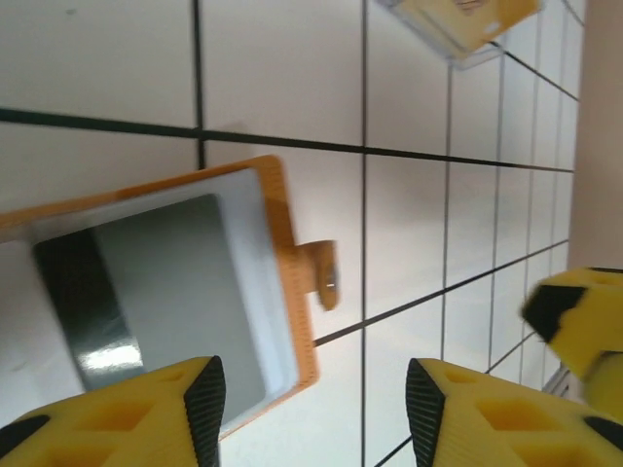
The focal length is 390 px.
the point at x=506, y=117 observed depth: 0.356 m.
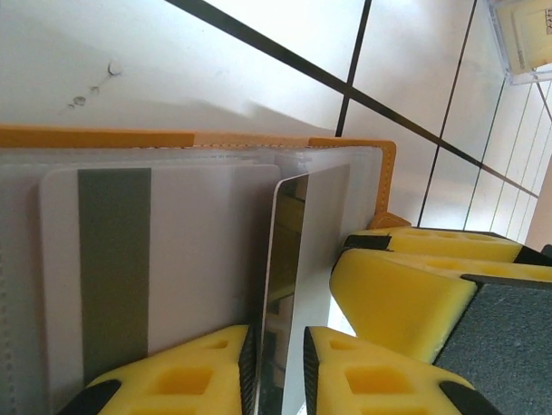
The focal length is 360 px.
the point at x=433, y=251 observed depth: 0.128 m.
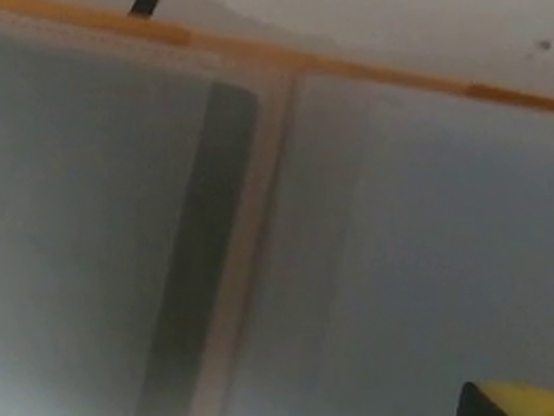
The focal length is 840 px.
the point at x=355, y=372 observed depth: 0.121 m.
